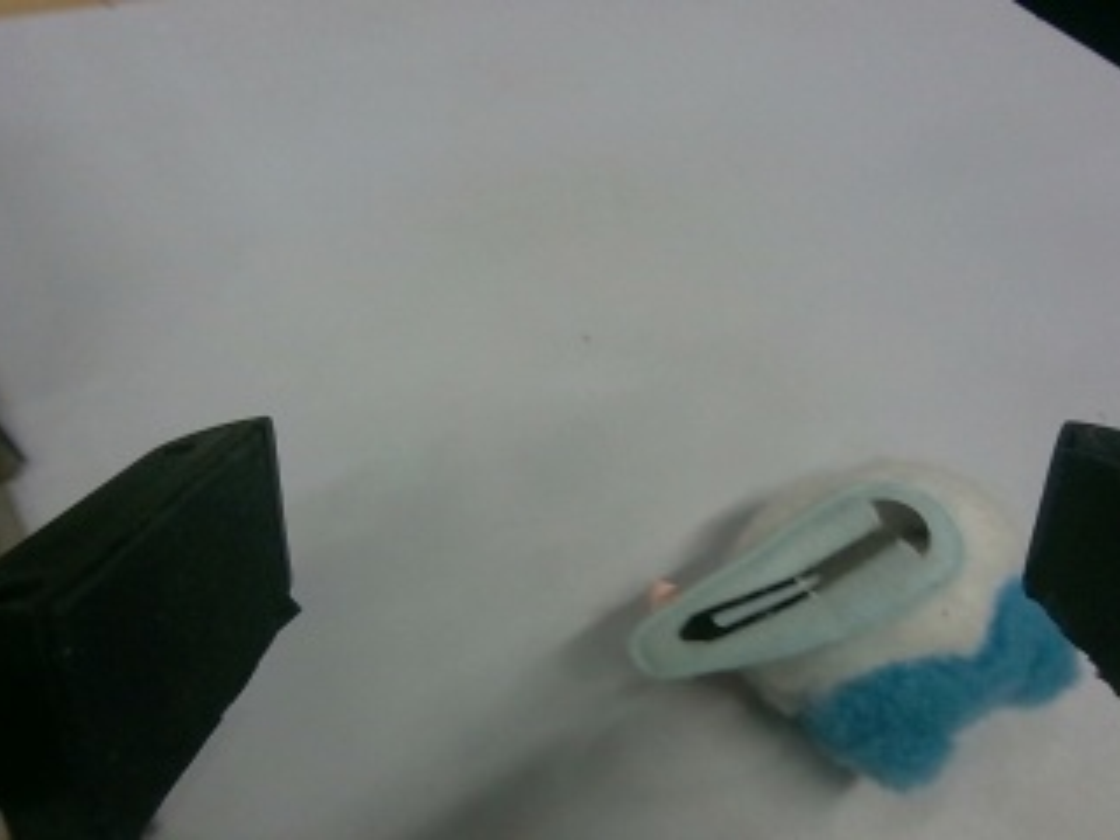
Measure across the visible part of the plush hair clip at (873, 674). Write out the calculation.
True span: about 5.9 cm
Edge pixels: (764, 508), (937, 771)
Span in the image = sqrt((937 - 764)^2 + (771 - 508)^2) = 315 px
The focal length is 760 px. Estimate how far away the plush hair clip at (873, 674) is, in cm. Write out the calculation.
Depth = focal length * true span / span in the image = 760 * 5.9 / 315 = 14.2 cm
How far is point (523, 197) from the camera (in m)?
0.229
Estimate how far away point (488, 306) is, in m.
0.201
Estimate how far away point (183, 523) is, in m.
0.069
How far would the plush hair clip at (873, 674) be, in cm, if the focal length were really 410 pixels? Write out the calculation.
Depth = focal length * true span / span in the image = 410 * 5.9 / 315 = 7.7 cm
